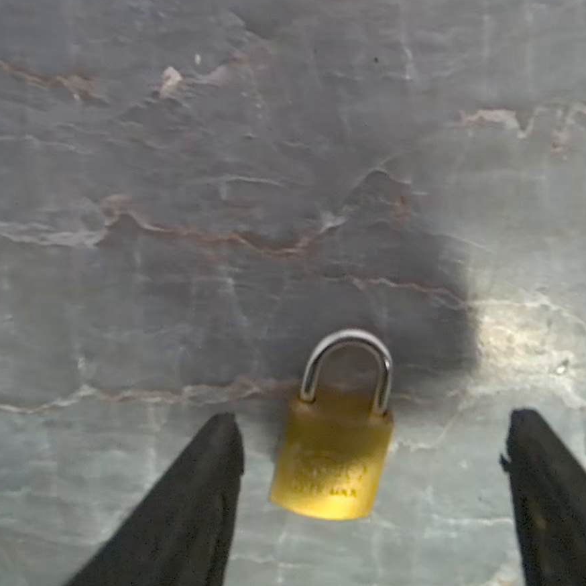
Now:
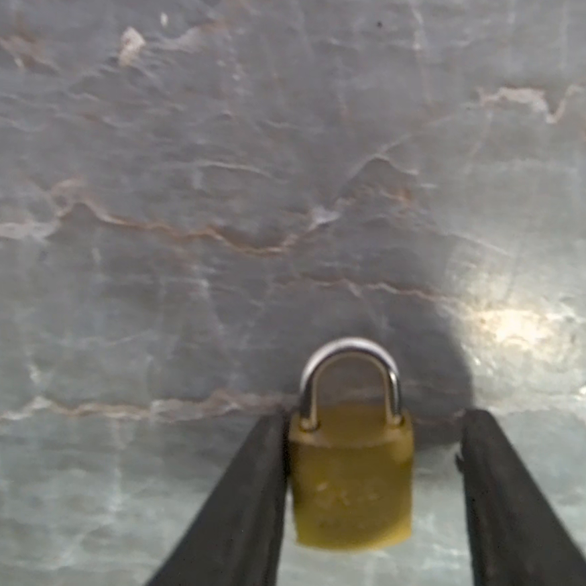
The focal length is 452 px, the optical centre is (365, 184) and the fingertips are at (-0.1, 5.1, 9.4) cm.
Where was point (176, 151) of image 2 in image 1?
[206, 168]
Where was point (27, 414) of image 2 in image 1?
[74, 400]
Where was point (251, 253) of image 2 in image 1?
[270, 254]
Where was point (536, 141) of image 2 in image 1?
[510, 154]
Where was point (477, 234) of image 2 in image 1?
[463, 234]
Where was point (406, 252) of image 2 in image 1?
[403, 250]
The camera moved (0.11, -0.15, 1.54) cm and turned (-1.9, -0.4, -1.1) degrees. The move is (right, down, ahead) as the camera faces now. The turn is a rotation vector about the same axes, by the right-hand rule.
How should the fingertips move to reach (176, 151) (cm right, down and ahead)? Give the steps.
Match in image 1: (206, 168)
Lens distortion: small
Corrected for the turn = (206, 168) rotated by (1.9, 0.4, 1.1) degrees = (210, 150)
Shift in x = 210 - 176 = 34 px
Pixels from centre = 210 - 365 = -155 px
Depth = (focal length * move right - pixels from centre * move ahead) / shift = (452 * 0.11 - (-155) * 1.54) / 34 = (49.72 - (-238.7)) / 34 = 288.42 / 34 = 8.5 cm
Right of the camera = (x - centre x) * depth / focal length = (176 - 365) * 8.5 / 452 = -3.6 cm
Down from the camera = (y - centre y) * depth / focal length = (151 - 184) * 8.5 / 452 = -0.6 cm
Offset = (right, down, depth) - fingertips = (-3.6, -0.6, 8.5) - (-0.1, 5.1, 9.4) = (-3.5, -5.7, -0.9) cm
Between the fingers? no
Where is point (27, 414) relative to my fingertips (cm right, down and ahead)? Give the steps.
Match in image 1: (74, 400)
Lens distortion: small
Corrected for the turn = (74, 400) rotated by (1.9, 0.4, 1.1) degrees = (79, 376)
Shift in x = 79 - 27 = 52 px
Pixels from centre = 79 - 365 = -286 px
Depth = (focal length * move right - pixels from centre * move ahead) / shift = (452 * 0.11 - (-286) * 1.54) / 52 = (49.72 - (-440.44)) / 52 = 490.16 / 52 = 9.4 cm
Right of the camera: about -7.1 cm
Down from the camera: about 4.5 cm
Offset = (right, down, depth) - fingertips = (-7.1, 4.5, 9.4) - (-0.1, 5.1, 9.4) = (-7.0, -0.6, 0.0) cm
Between the fingers? no
